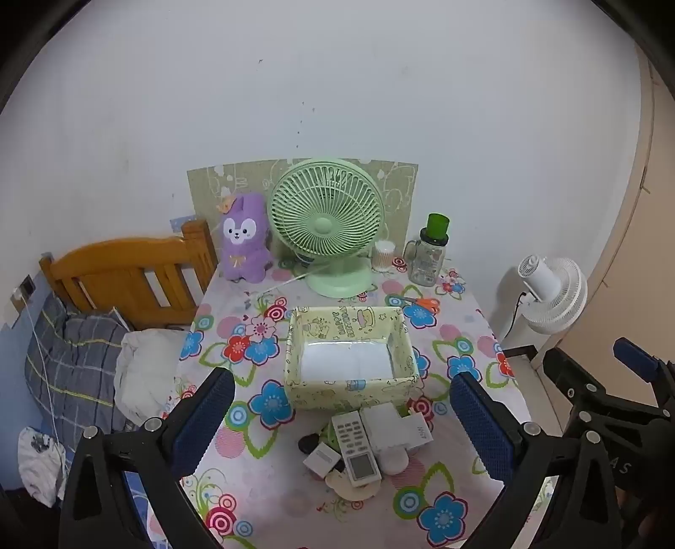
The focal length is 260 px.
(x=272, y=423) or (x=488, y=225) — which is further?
(x=488, y=225)

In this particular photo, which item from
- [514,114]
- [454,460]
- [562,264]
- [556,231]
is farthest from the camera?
[556,231]

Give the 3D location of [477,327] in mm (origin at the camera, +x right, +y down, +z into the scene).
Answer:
(328, 77, 556)

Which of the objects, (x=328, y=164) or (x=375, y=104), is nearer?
(x=328, y=164)

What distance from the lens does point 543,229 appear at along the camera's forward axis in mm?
722

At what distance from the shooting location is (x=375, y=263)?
27.47 inches

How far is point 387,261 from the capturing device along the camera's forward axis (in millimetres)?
681

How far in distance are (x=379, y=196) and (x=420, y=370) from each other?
333 millimetres

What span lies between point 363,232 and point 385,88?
0.36m

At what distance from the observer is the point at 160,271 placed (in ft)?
2.24

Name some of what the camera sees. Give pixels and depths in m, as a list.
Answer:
- small white adapter (322,459): 0.325 m
- pale green patterned box (350,389): 0.351 m
- white remote control (355,448): 0.336 m
- purple plush (245,239): 0.585 m
- green desk fan (327,228): 0.447 m
- bed (127,279): 0.678 m

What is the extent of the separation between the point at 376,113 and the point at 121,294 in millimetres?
1018

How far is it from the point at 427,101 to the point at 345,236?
40.8cm

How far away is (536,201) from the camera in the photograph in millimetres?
647

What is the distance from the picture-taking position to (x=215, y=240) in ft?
2.21

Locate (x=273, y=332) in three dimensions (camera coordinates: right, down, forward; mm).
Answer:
(-142, 78, 532)

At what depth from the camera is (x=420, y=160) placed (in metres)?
0.57

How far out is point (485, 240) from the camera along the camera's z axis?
748 millimetres
